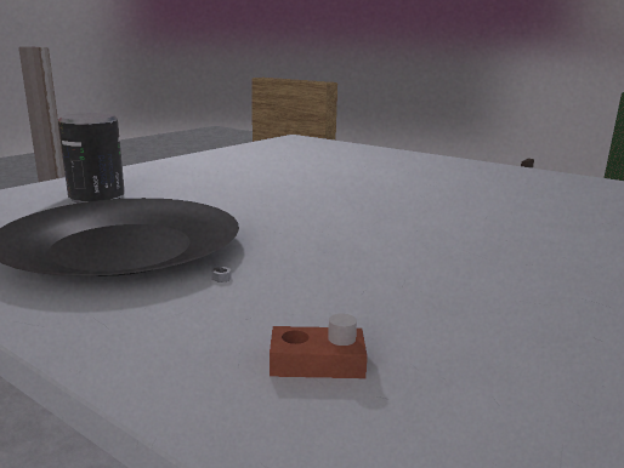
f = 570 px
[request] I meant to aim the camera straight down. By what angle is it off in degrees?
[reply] about 71 deg
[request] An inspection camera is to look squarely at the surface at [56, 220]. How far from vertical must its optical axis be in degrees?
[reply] about 20 deg
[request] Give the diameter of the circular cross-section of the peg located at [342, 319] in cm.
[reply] about 1.9cm
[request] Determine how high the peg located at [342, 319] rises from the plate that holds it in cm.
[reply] about 1.5cm
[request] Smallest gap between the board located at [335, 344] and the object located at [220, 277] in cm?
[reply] about 12.6cm
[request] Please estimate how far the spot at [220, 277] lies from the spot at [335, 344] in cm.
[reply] about 17.1cm
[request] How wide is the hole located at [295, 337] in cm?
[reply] about 1.9cm
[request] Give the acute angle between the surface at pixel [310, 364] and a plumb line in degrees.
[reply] about 0 deg
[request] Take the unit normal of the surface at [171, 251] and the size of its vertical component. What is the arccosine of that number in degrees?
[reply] about 3 deg
